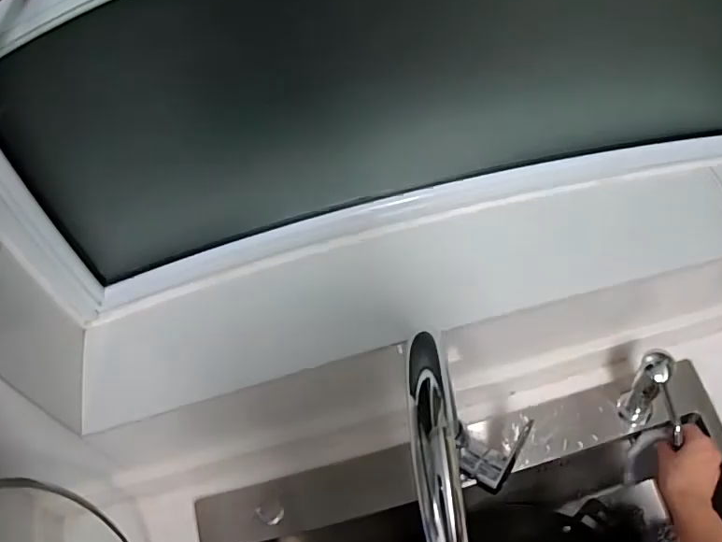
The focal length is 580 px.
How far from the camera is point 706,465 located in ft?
1.60

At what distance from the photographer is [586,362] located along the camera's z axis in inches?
25.35

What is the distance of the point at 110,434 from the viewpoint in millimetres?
595

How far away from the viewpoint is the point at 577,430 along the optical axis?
23.72 inches

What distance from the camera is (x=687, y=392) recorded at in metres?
0.60

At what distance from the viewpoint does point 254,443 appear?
626 millimetres

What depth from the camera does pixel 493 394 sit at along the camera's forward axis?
0.64 meters
